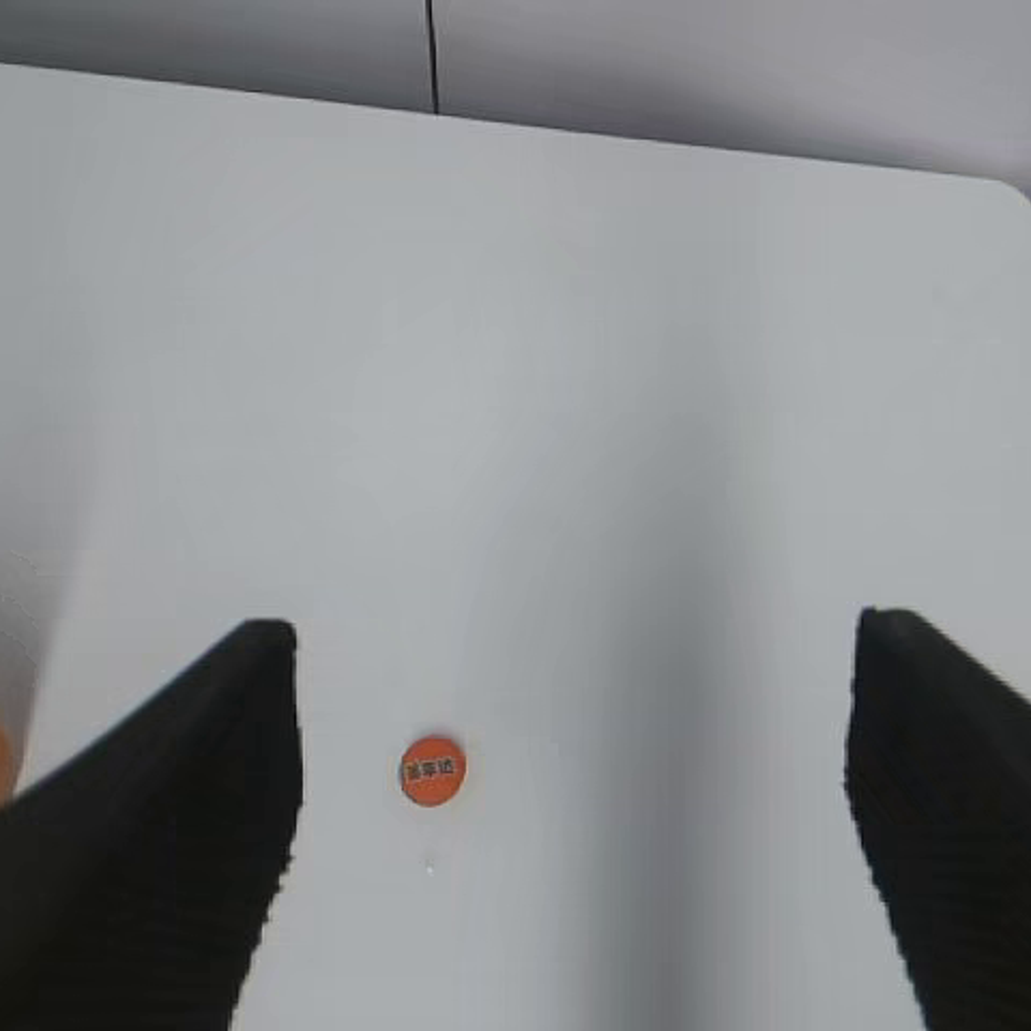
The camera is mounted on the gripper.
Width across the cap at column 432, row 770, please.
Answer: 3.0 cm
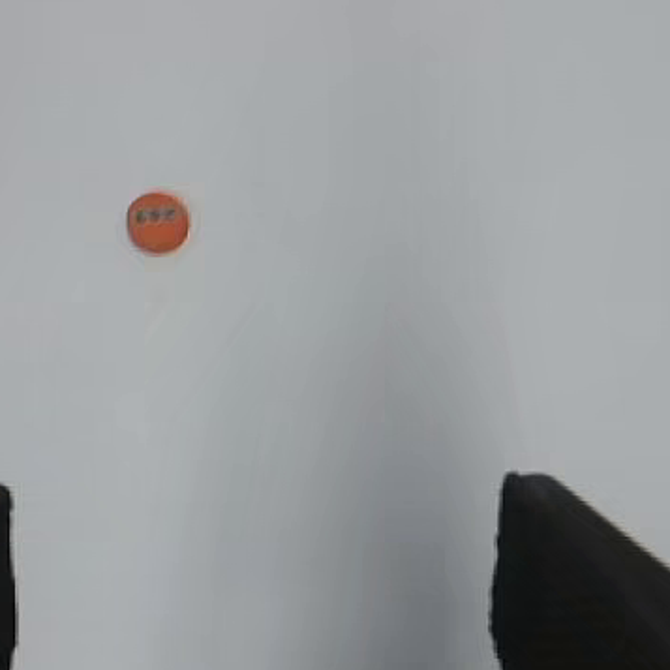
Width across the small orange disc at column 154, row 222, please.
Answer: 3.1 cm
